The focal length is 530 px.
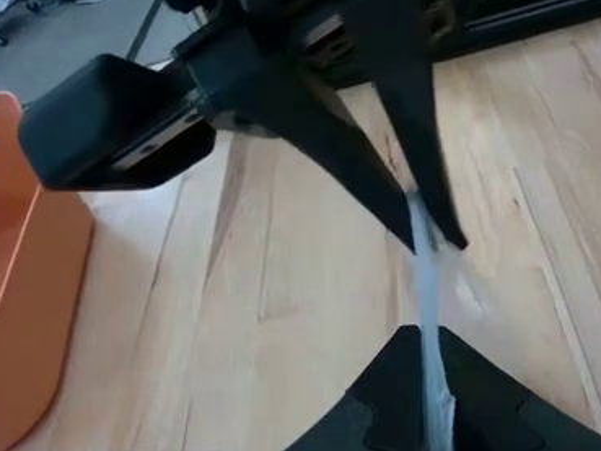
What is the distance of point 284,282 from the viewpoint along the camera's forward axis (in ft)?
1.217

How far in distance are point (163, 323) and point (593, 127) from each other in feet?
1.117

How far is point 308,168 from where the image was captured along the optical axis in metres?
0.449

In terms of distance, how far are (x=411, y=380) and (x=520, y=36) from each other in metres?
0.474

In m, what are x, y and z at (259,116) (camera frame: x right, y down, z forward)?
(-0.011, -0.032, 0.159)

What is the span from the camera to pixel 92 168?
0.586 feet

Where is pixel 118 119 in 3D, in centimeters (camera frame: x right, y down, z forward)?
(-5.3, -3.1, 16.7)

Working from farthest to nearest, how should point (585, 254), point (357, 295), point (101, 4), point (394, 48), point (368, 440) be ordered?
point (101, 4)
point (357, 295)
point (585, 254)
point (394, 48)
point (368, 440)

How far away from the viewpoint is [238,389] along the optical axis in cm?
32.4

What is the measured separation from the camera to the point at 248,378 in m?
0.327

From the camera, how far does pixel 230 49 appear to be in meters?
0.155

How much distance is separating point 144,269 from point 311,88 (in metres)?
0.313

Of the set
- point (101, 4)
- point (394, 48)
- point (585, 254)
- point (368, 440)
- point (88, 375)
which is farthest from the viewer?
point (101, 4)

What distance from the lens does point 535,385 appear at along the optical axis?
25.5 centimetres

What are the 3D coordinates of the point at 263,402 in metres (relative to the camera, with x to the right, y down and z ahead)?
(-0.022, 0.105, 0.312)

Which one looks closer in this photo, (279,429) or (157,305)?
(279,429)

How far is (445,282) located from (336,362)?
0.083 metres

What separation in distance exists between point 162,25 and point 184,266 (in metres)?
2.930

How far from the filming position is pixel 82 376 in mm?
382

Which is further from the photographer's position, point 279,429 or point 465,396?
point 279,429

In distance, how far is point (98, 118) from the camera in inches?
6.51

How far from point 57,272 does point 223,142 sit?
0.191 meters
